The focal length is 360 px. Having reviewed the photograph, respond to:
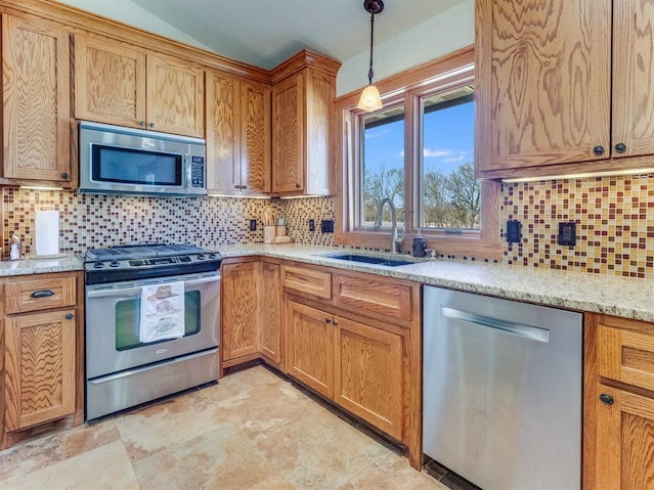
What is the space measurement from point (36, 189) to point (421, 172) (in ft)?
8.45

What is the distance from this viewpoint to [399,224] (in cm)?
261

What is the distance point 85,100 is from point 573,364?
2.90m

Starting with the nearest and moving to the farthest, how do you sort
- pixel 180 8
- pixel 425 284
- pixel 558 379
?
pixel 558 379
pixel 425 284
pixel 180 8

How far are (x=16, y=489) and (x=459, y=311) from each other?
6.71 ft

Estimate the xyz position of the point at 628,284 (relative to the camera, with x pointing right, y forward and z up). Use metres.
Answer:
(1.18, 1.40, -0.16)

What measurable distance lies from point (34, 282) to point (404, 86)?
2.47 metres

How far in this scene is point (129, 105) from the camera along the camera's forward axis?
2428 mm

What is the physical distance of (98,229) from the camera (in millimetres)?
2588

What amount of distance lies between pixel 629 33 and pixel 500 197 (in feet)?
2.80

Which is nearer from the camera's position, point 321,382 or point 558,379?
point 558,379

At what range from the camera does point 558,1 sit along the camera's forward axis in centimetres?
146

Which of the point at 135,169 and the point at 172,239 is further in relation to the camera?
the point at 172,239

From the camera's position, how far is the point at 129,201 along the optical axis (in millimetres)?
2709

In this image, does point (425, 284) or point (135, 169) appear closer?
point (425, 284)

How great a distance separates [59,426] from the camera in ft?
6.55

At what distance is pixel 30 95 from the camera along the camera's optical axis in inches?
83.0

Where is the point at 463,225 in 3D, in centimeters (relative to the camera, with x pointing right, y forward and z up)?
(87, 229, 12)

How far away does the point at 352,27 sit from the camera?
8.11 feet

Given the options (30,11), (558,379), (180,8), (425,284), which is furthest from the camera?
(180,8)

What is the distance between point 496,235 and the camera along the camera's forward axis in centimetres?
198

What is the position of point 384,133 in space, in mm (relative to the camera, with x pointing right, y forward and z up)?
(441, 2749, 857)

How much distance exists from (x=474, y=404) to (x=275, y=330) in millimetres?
1532
